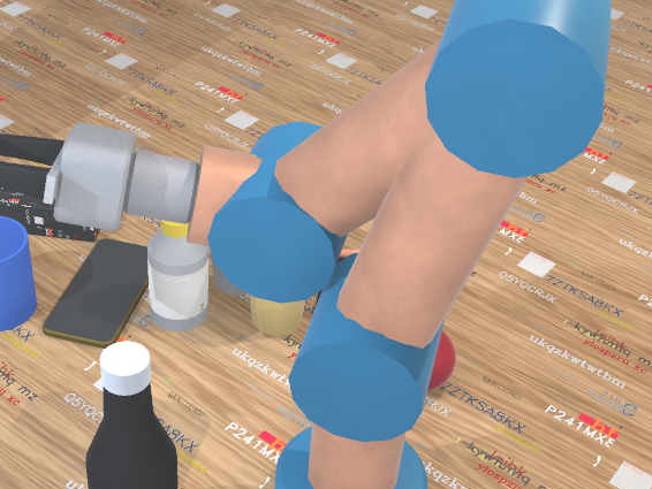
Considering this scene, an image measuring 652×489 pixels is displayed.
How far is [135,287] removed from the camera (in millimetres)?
1032

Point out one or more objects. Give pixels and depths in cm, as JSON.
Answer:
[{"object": "phone", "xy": [100, 295], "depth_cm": 102.0}]

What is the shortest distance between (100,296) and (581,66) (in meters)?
0.61

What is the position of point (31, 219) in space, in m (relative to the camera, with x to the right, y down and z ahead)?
(-0.298, -0.026, 1.082)

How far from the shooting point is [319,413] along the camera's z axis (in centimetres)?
73.1

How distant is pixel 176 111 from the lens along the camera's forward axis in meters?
1.30

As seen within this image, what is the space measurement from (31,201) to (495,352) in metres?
0.49

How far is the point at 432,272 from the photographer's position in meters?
0.65

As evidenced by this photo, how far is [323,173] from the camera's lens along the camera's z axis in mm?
689

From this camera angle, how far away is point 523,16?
0.53m

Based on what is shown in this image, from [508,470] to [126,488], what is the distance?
359 mm

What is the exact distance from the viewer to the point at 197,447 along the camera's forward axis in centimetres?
89.3

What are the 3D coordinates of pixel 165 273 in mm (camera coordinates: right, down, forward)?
(-144, 26, 957)

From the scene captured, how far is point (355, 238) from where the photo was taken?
1.13 meters
